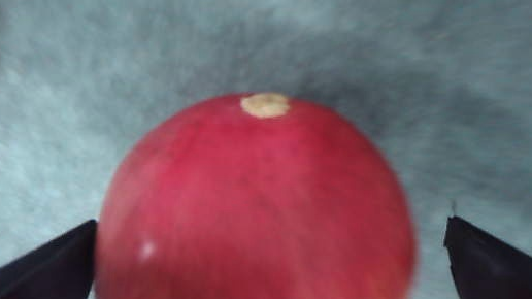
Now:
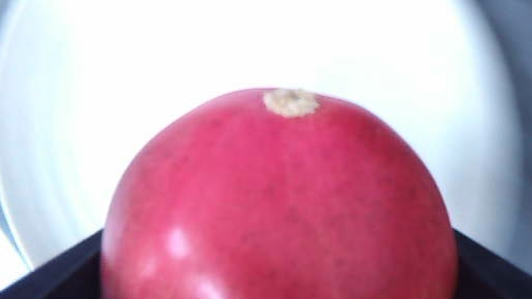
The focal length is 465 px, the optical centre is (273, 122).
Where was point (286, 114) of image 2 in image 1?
moved
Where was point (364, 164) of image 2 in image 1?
moved
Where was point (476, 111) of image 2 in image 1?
out of view
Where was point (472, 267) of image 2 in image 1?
on the gripper
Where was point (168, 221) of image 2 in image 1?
moved
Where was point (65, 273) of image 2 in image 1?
on the gripper
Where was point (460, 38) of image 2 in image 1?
out of view
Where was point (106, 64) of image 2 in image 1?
out of view
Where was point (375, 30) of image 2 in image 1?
out of view
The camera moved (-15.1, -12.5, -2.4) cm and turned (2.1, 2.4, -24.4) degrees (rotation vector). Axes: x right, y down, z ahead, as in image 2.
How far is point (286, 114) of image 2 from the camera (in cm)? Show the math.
In image 1: it moved, so can't triangulate
Estimated depth: about 8.9 cm
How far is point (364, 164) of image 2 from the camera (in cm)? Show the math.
In image 1: it moved, so can't triangulate
Estimated depth: about 8.4 cm
